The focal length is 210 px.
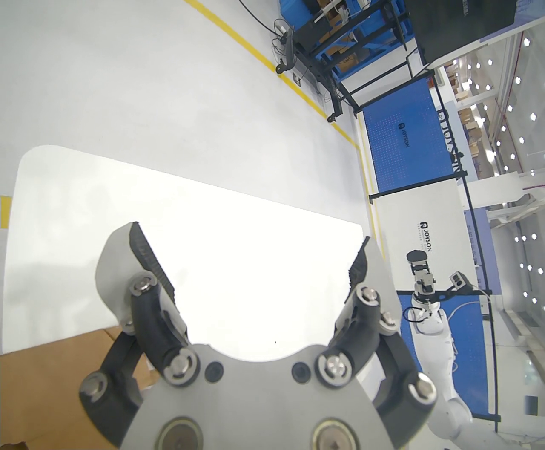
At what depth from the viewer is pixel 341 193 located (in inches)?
95.18

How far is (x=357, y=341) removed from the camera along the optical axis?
6.8 cm

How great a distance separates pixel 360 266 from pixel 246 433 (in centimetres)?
8.5

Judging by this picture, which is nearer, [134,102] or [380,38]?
[134,102]

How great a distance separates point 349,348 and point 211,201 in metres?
0.313

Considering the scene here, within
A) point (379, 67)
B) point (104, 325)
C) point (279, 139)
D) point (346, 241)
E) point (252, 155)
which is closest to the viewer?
point (104, 325)

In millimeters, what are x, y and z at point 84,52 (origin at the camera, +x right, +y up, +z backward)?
(-707, 706, -733)

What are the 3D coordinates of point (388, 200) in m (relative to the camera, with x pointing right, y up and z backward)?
(1.964, 0.436, -3.086)

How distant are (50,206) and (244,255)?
27.3cm

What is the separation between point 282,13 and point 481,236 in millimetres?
3480

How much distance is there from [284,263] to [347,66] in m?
3.257

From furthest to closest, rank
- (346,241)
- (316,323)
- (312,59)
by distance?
1. (312,59)
2. (346,241)
3. (316,323)

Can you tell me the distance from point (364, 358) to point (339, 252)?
0.675 metres

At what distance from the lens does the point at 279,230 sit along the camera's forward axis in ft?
1.543

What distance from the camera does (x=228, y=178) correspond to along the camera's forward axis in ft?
3.917

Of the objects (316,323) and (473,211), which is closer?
(316,323)

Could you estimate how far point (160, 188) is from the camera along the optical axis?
0.933 ft

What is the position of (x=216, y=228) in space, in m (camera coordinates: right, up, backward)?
(-0.074, 0.000, -0.344)

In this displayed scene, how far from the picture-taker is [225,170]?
118.8 centimetres

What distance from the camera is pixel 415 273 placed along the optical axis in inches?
25.95

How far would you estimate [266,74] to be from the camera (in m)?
1.670

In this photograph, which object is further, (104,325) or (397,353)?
(104,325)

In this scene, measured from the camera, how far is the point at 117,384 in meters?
0.066
